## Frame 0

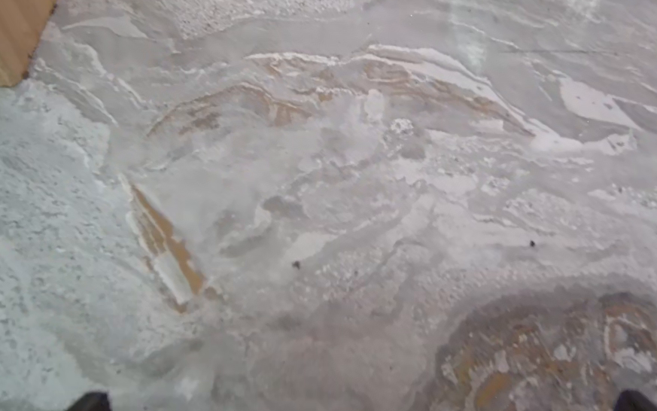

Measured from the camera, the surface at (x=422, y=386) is 166 millimetres away.
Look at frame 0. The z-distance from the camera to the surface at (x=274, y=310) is 177 millimetres.
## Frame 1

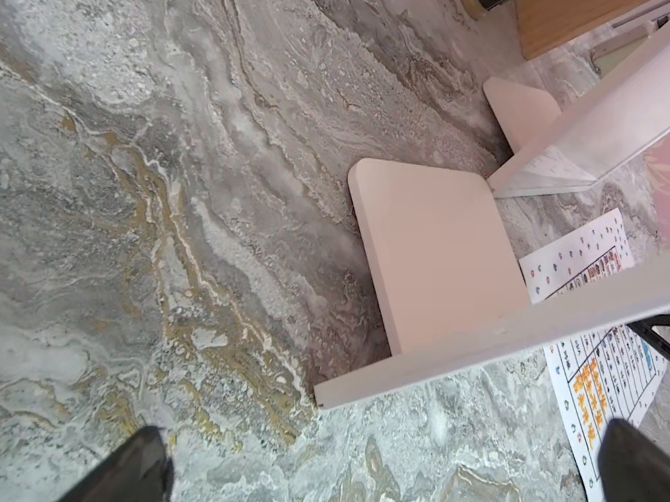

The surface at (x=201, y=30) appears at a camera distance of 221 millimetres.
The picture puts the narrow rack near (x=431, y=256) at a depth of 280 millimetres.
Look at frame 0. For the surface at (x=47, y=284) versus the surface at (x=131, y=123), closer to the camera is the surface at (x=47, y=284).
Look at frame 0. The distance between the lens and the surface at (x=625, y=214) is 197 millimetres.
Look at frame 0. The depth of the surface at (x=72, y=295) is 178 millimetres.
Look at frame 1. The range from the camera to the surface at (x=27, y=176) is 173 millimetres.
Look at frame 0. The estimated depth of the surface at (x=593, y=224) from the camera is 194 millimetres.
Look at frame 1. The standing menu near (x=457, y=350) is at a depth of 154 millimetres.
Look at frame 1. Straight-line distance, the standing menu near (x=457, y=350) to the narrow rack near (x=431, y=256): 131 millimetres.
